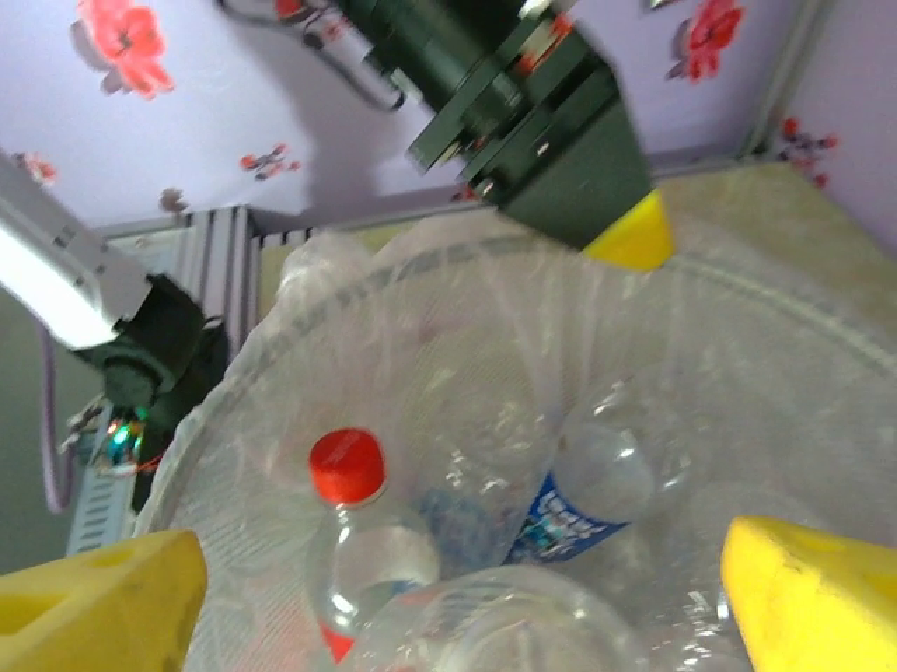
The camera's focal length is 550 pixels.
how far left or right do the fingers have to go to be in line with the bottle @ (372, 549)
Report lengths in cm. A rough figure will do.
3cm left

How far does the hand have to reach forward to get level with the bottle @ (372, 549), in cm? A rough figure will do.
8cm

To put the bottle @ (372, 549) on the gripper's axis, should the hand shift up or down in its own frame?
down

